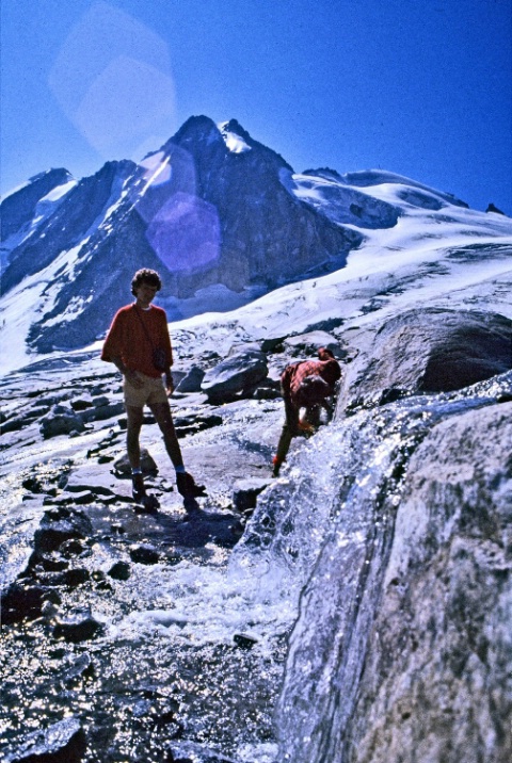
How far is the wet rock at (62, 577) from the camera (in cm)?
290.4
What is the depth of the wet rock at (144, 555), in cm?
331.2
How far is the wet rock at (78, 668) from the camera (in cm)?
212.9
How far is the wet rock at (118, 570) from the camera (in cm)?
305.5
